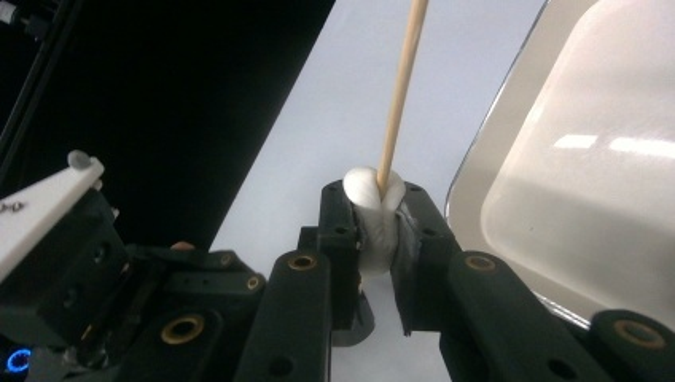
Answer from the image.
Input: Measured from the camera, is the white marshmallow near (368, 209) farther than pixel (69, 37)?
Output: no
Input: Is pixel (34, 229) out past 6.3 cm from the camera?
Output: yes
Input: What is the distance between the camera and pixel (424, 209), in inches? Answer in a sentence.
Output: Measured from the camera, pixel (424, 209) is 4 in away.
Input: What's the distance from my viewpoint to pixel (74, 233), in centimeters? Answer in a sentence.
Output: Pixel (74, 233) lies at roughly 12 cm from the camera.
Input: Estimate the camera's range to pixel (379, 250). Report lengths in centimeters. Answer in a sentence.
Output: The depth of pixel (379, 250) is 9 cm.
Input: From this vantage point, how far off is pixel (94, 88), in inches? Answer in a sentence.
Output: In this image, the depth of pixel (94, 88) is roughly 33 in.
